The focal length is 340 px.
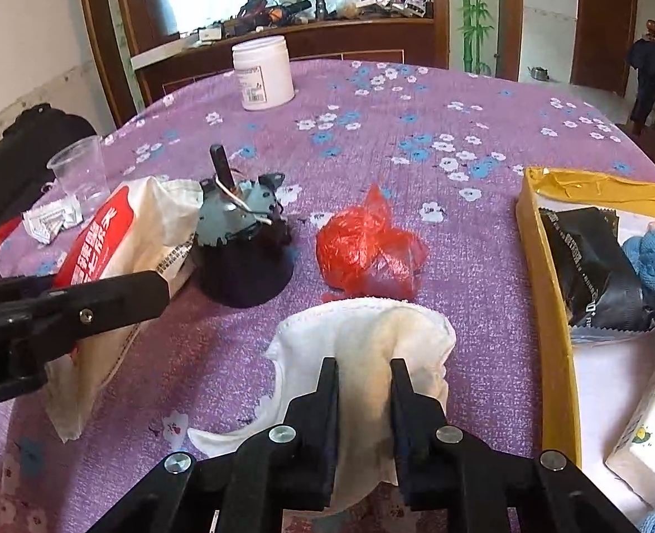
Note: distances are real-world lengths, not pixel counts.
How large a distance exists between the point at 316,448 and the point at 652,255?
208 millimetres

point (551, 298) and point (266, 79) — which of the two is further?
point (266, 79)

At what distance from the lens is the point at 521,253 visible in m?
0.201

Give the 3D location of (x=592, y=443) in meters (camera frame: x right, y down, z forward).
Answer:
(0.119, 0.081, 0.106)

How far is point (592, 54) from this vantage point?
9.257 ft

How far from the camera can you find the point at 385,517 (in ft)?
0.356

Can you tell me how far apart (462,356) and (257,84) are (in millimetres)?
467

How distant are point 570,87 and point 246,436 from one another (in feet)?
15.942

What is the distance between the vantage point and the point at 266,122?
436mm

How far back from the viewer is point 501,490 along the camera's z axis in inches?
2.04

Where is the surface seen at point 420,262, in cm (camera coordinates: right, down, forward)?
(5.1, -0.2, 18.2)

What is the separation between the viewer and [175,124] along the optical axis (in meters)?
0.507

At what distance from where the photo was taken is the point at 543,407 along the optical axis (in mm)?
120

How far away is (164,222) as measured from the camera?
133 millimetres

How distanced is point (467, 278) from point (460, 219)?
0.195ft

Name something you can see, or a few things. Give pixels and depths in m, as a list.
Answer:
- purple flowered tablecloth [392,126]: 0.376 m
- white cloth [364,334]: 0.127 m

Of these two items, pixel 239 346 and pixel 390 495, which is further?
pixel 239 346

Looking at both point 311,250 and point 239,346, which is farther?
point 311,250
